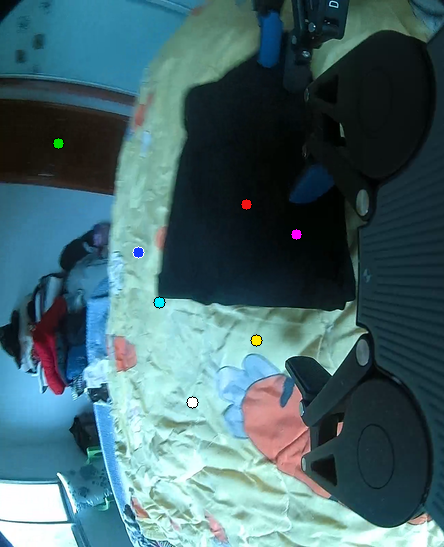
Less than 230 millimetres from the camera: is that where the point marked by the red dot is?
yes
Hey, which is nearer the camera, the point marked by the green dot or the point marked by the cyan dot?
I'd say the point marked by the cyan dot.
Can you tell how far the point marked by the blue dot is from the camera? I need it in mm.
428 millimetres, roughly.
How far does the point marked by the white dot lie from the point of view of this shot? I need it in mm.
Looks like 278 millimetres.
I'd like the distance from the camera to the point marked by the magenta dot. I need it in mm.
Its depth is about 150 millimetres.
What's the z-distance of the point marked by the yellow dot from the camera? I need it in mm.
The point marked by the yellow dot sits about 200 millimetres away.
